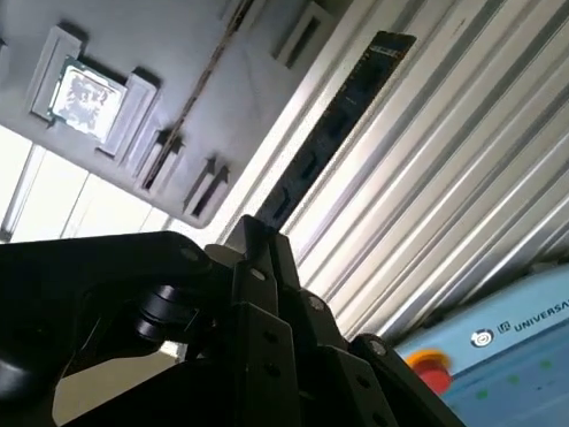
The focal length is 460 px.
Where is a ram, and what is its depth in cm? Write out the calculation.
Location: (336, 117)
Endpoints: (265, 220), (397, 34)
Span in the image = sqrt((397 - 265)^2 + (220 - 34)^2) = 228 px
Physical span: about 7.2 cm
Distance = focal length * physical span / span in the image = 460 * 7.2 / 228 = 14.5 cm
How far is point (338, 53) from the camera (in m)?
0.277
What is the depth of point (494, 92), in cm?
29.1
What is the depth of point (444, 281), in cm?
36.2
